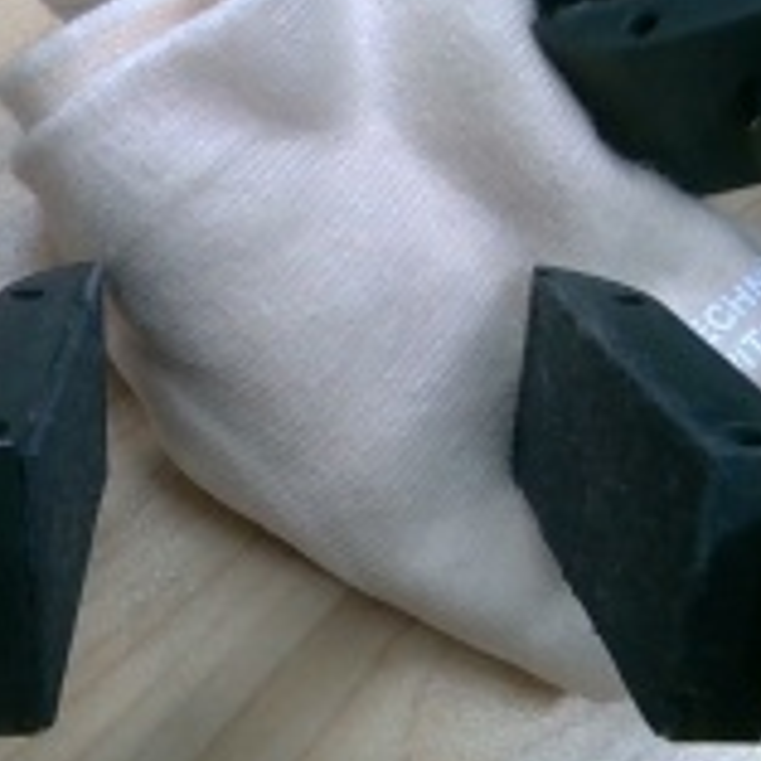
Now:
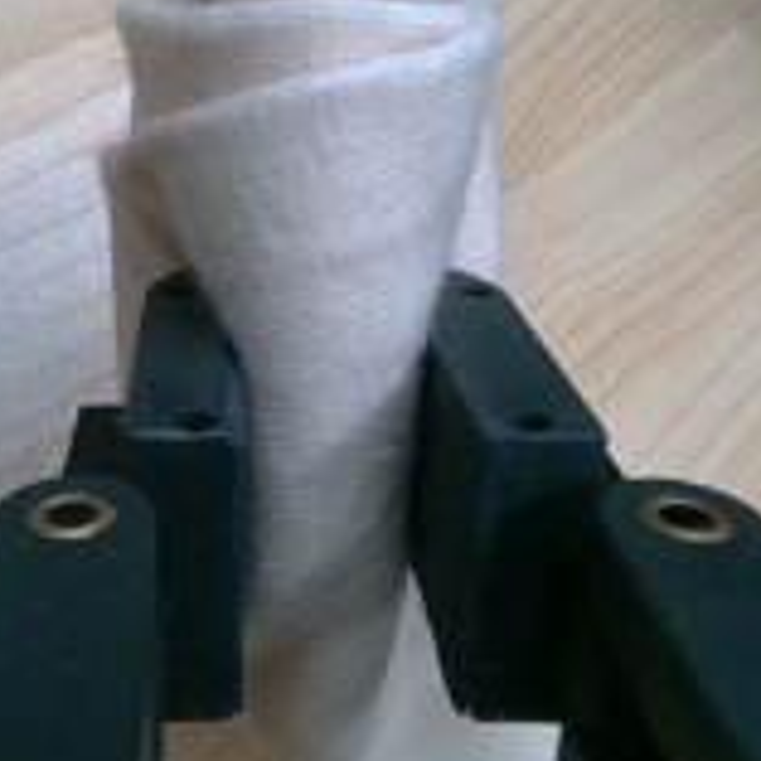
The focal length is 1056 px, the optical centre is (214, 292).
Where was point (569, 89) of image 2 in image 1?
out of view
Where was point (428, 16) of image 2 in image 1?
moved
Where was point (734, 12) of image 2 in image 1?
out of view
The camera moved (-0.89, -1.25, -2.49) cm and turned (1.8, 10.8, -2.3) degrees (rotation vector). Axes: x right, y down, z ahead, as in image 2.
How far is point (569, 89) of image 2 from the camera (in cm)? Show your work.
Match in image 1: out of view, so can't triangulate
Depth by eye ~ 21.5 cm
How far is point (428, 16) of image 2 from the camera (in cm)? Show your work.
Match in image 1: it moved, so can't triangulate
Depth by eye ~ 8.4 cm
